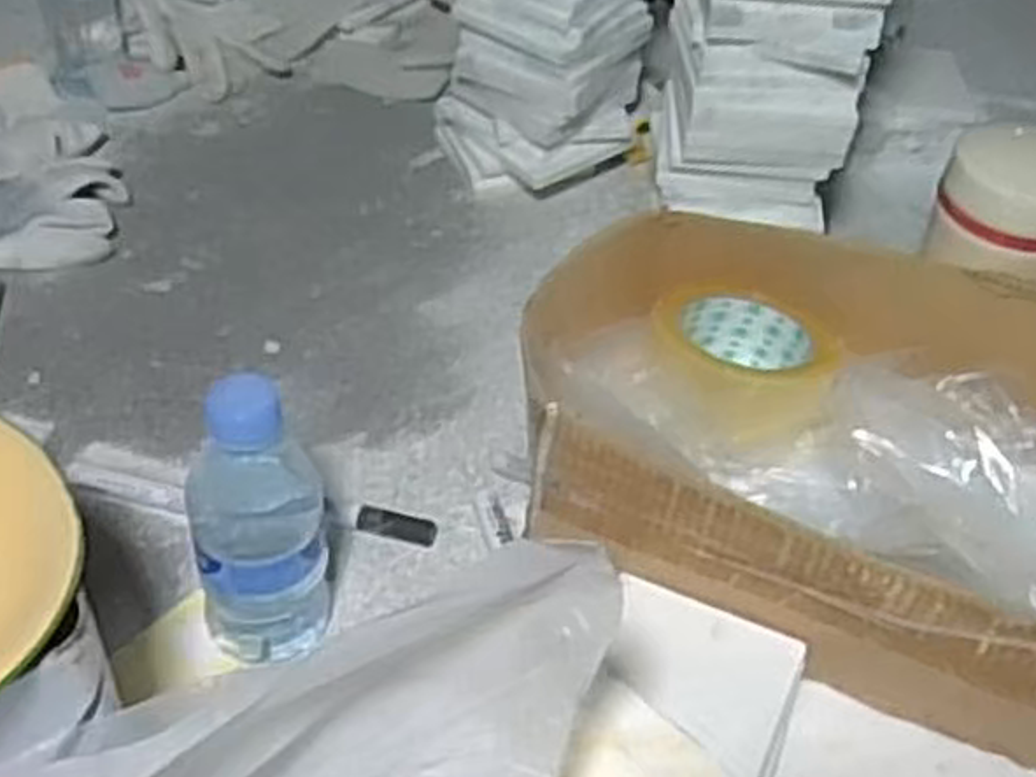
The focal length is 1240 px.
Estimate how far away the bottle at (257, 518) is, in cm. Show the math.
Endpoints: (235, 372), (283, 661)
Actual size ≈ 14.1 cm
Size in pixels = √((283 − 235)² + (661 − 372)²) = 293 px
Distance = focal length × actual size / size in pixels = 1240 × 14.1 / 293 = 59.7 cm
